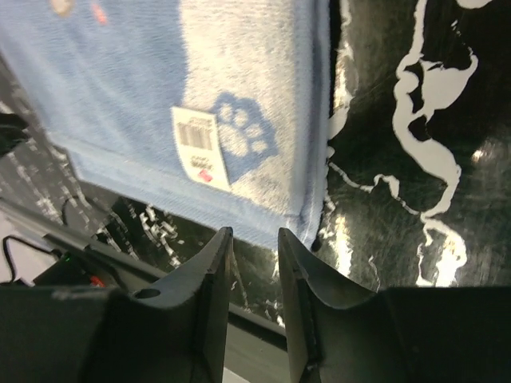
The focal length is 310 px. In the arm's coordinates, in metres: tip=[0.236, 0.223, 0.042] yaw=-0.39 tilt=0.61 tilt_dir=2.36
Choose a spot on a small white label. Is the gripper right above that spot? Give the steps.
Small white label: at (196, 131)
Where the gripper would land: (280, 208)
Offset right in the image ≈ -0.051 m
Offset up in the image ≈ 0.033 m
Image right, in the arm's axes = (cos(yaw), sin(yaw)) = (cos(-0.39), sin(-0.39)) = (0.925, -0.380)
Image up, in the arm's axes = (-sin(yaw), cos(yaw)) = (0.380, 0.925)
Move = offset right × image right + offset up × image up = -0.051 × (0.925, -0.380) + 0.033 × (0.380, 0.925) = (-0.035, 0.050) m
Goal = tip + move = (0.236, 0.223) + (-0.035, 0.050) = (0.201, 0.273) m
Distance to move = √((-0.035)² + 0.050²) = 0.061 m
Lined up (within 0.02 m)? 0.061 ≥ 0.02, so no
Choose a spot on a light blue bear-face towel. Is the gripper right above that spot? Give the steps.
Light blue bear-face towel: at (104, 68)
Where the gripper would land: (280, 208)
Offset right in the image ≈ -0.123 m
Offset up in the image ≈ 0.055 m
Image right, in the arm's axes = (cos(yaw), sin(yaw)) = (cos(-0.39), sin(-0.39)) = (0.925, -0.380)
Image up, in the arm's axes = (-sin(yaw), cos(yaw)) = (0.380, 0.925)
Move = offset right × image right + offset up × image up = -0.123 × (0.925, -0.380) + 0.055 × (0.380, 0.925) = (-0.093, 0.098) m
Goal = tip + move = (0.236, 0.223) + (-0.093, 0.098) = (0.143, 0.321) m
Distance to move = √((-0.093)² + 0.098²) = 0.135 m
Lined up (within 0.02 m)? 0.135 ≥ 0.02, so no
